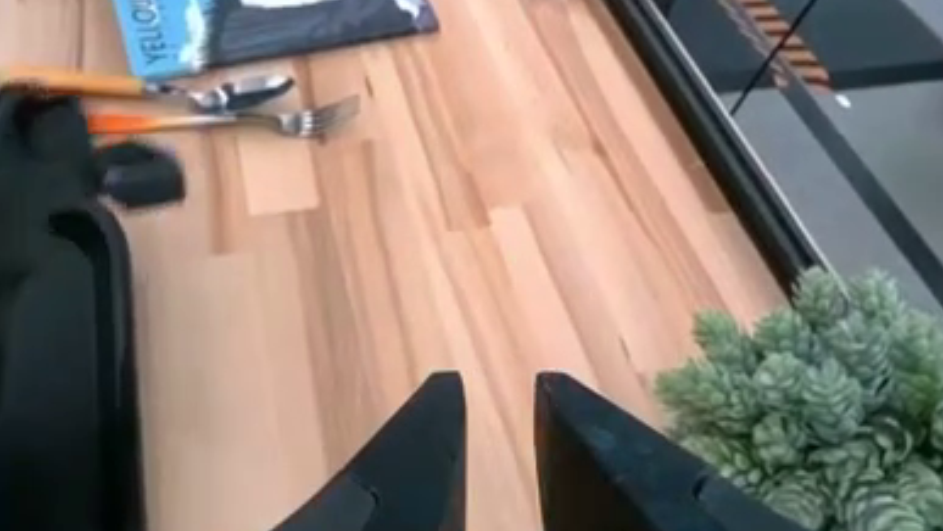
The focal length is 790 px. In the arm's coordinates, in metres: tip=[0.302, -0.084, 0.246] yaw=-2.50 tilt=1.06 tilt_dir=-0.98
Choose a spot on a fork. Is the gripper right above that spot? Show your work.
Fork: at (269, 120)
Spot straight below the gripper: below the picture
Offset right in the picture ≈ -0.094 m
Offset up in the picture ≈ 0.344 m
Picture right, in the arm's axes = (cos(yaw), sin(yaw)) = (cos(-2.50), sin(-2.50)) = (-0.801, -0.598)
Picture up, in the arm's axes = (-sin(yaw), cos(yaw)) = (0.598, -0.801)
Move = offset right × picture right + offset up × picture up = -0.094 × (-0.801, -0.598) + 0.344 × (0.598, -0.801) = (0.281, -0.219) m
New position = tip + move = (0.302, -0.084) + (0.281, -0.219) = (0.583, -0.303) m
Length of the move = √(0.281² + (-0.219)²) = 0.356 m
Lined up (within 0.02 m)? 0.356 ≥ 0.02, so no
